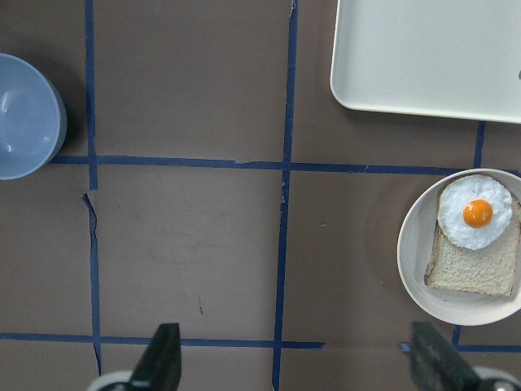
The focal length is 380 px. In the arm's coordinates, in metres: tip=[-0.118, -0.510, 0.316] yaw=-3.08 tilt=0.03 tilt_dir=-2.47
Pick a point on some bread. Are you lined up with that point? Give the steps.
Bread: pixel (485, 270)
Where the gripper would land: (268, 217)
Gap right in the image ≈ 0.275 m
Gap up in the image ≈ -0.071 m
Image right, in the arm's axes = (cos(yaw), sin(yaw)) = (cos(-3.08), sin(-3.08)) = (-0.998, -0.062)
Image up, in the arm's axes = (-sin(yaw), cos(yaw)) = (0.062, -0.998)
Move = gap right × image right + gap up × image up = 0.275 × (-0.998, -0.062) + (-0.071) × (0.062, -0.998) = (-0.279, 0.054) m
Target = tip + move = (-0.118, -0.510) + (-0.279, 0.054) = (-0.397, -0.456) m
Length of the move = √((-0.279)² + 0.054²) = 0.284 m
Lined up (within 0.02 m)? 0.284 ≥ 0.02, so no
